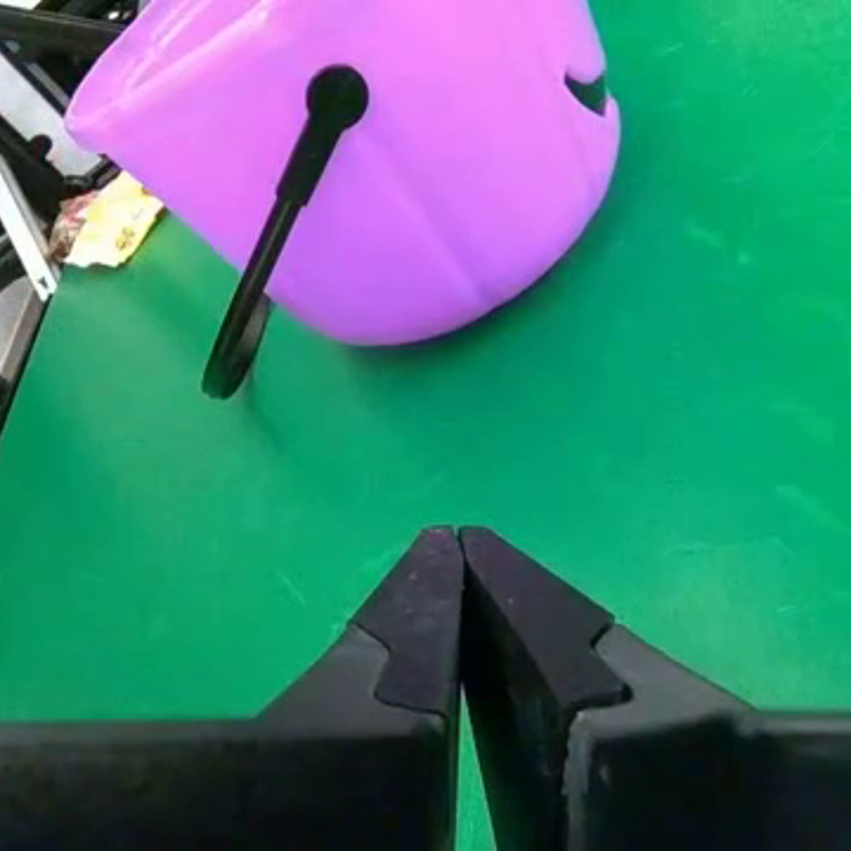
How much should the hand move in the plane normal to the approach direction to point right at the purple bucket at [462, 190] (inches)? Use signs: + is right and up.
(0.4, 1.6)

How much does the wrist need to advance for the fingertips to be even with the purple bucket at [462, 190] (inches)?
5.9

